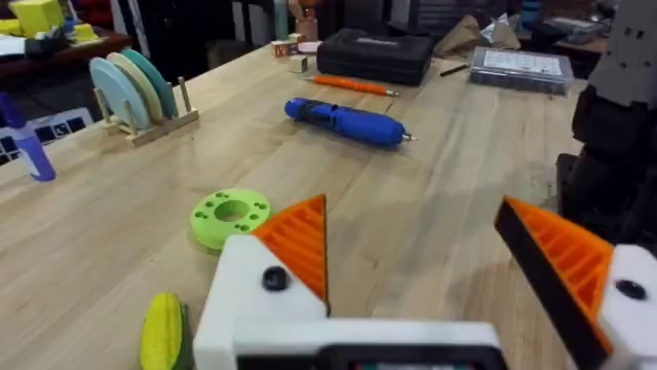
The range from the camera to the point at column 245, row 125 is 24.7 inches.
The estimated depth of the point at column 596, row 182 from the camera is 16.2 inches.
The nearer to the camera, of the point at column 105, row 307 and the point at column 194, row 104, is the point at column 105, row 307.
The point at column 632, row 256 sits 5.1 inches from the camera.
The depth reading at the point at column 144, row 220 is 17.0 inches.
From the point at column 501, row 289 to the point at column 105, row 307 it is 14.4 inches.
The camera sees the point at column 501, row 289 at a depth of 14.1 inches.
